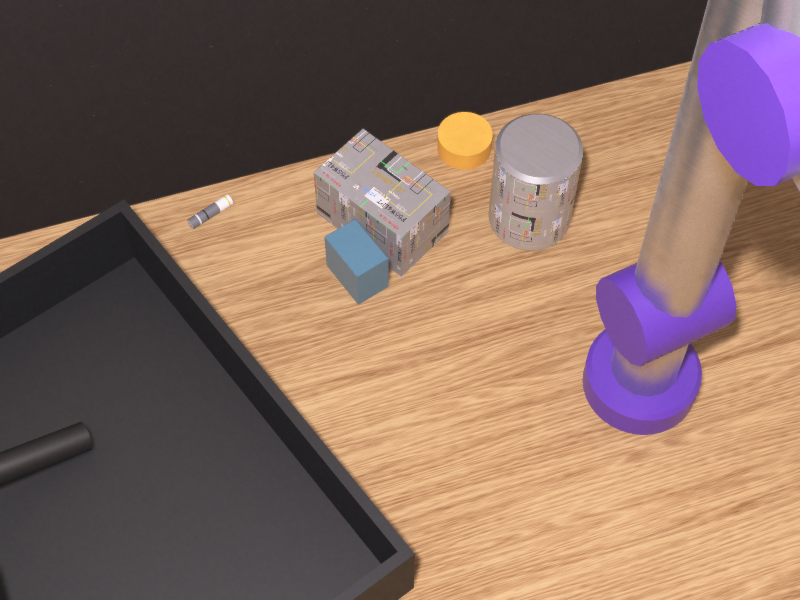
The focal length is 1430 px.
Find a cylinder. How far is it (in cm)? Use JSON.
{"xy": [464, 140], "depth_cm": 131.3}
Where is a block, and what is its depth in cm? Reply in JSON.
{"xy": [357, 261], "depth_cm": 121.3}
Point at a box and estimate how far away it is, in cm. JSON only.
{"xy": [383, 199], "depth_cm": 122.6}
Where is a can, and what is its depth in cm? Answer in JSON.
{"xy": [534, 181], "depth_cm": 118.4}
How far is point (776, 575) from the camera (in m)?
1.123
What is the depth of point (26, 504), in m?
1.149
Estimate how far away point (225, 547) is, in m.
1.131
